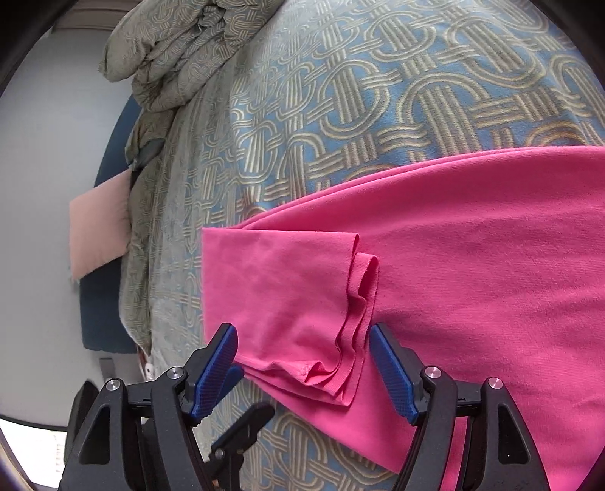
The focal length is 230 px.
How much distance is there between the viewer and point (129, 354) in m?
0.790

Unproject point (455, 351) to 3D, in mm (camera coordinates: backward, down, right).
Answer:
(-80, 38, 65)

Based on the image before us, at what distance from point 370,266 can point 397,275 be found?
0.60 inches

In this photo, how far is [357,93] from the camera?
12.9cm

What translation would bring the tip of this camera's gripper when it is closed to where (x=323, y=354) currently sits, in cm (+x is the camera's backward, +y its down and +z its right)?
(-0.3, 1.7, 1.0)

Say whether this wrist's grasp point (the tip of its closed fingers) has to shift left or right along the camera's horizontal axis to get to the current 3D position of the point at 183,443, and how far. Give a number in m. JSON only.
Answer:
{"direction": "left", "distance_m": 0.034}

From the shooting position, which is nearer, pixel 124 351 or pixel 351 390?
pixel 351 390

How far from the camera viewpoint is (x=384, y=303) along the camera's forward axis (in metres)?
0.112

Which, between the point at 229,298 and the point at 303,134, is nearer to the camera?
the point at 303,134

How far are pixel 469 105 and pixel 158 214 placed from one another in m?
0.676

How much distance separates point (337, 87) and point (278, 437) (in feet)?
0.962

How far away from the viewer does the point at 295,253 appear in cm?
14.7

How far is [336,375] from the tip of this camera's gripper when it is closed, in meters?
0.033

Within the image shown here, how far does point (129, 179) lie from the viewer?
0.738 meters

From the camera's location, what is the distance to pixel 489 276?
0.072 m

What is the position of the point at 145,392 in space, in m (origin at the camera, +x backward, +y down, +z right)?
(-0.064, 0.049, -0.060)

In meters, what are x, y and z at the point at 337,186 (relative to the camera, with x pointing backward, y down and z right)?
(-0.134, -0.046, 0.020)

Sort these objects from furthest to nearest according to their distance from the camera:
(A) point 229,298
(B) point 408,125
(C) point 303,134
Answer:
1. (A) point 229,298
2. (C) point 303,134
3. (B) point 408,125

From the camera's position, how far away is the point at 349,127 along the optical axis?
5.25 inches

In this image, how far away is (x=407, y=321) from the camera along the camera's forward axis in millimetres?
100

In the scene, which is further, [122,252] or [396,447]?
[122,252]

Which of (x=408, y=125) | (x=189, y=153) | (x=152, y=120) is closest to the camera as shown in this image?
(x=408, y=125)

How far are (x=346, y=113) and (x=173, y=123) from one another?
769mm

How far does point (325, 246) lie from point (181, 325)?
322 millimetres

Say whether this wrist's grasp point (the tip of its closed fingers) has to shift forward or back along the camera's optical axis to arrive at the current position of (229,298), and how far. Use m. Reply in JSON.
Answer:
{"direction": "forward", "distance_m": 0.071}

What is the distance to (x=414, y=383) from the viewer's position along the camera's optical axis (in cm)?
6.6
